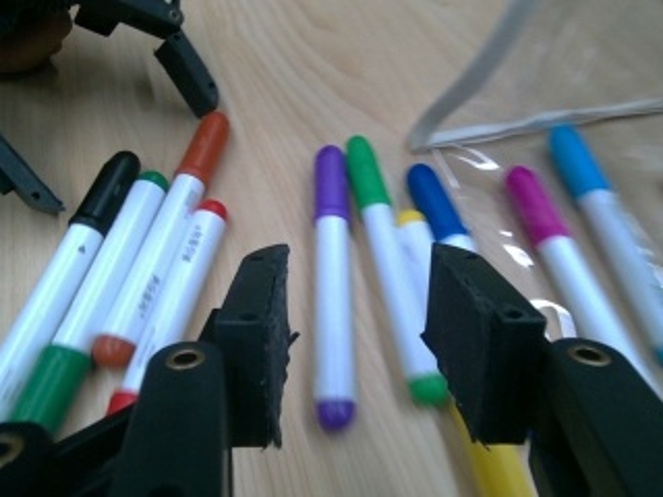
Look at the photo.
From the viewpoint of someone standing in front of the camera but facing toward the lens, on which side, right or left, does the purple marker near x=334, y=359 sit relative to the orange marker near x=119, y=338? Left
If I want a cropped picture showing the purple marker near x=334, y=359 without the orange marker near x=119, y=338, should I cut from the left or right side? Left
